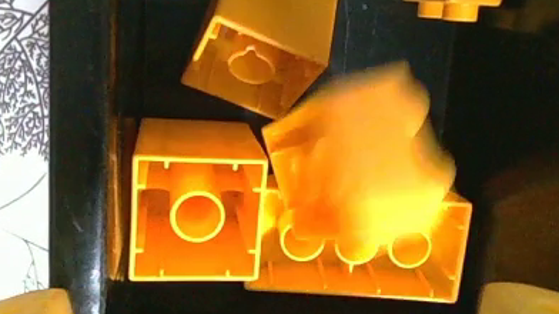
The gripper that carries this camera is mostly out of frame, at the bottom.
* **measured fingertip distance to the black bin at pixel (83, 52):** 0.054 m
